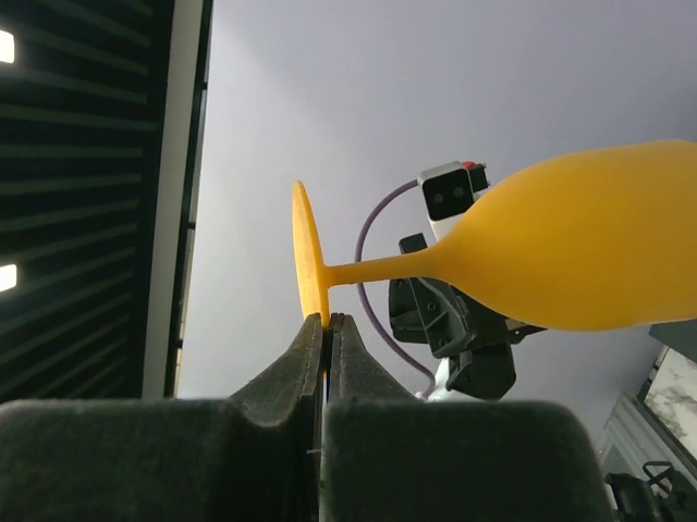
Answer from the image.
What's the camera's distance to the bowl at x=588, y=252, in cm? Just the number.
14.9
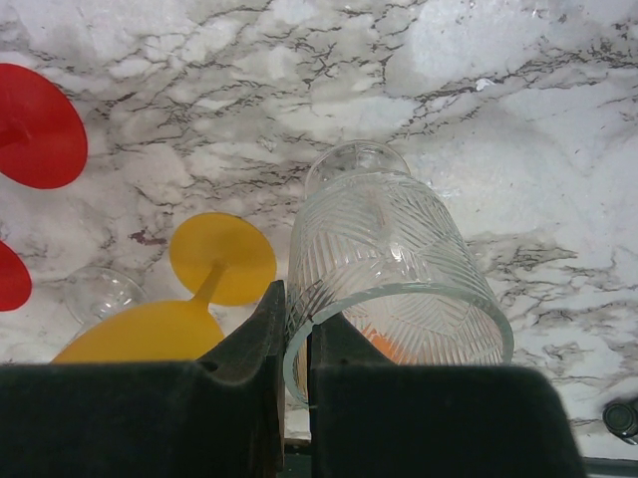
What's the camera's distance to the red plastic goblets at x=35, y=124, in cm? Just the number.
23.0
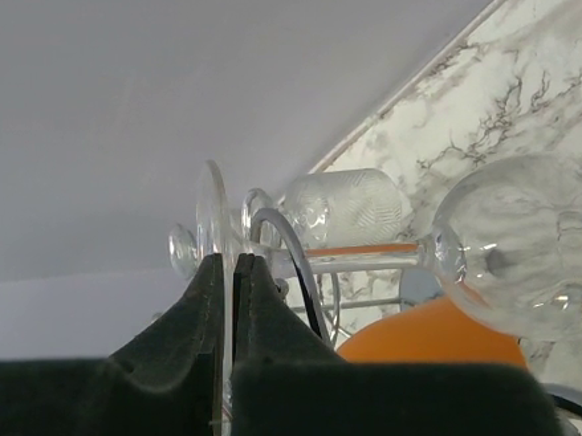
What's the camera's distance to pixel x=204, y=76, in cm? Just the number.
52.9
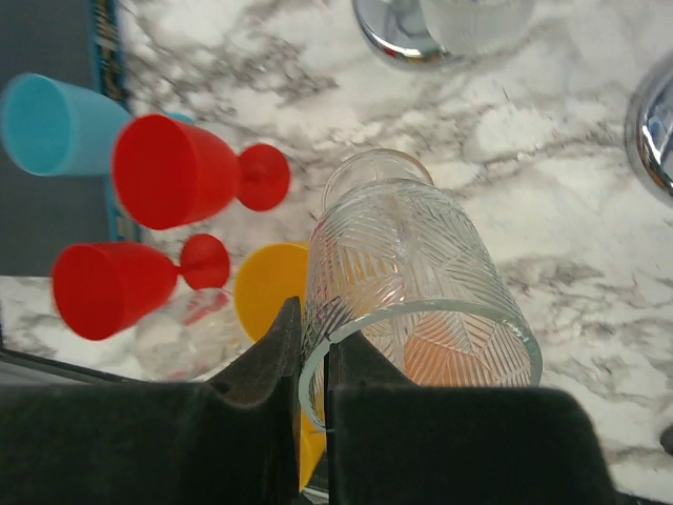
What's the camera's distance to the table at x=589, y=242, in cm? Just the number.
36.8
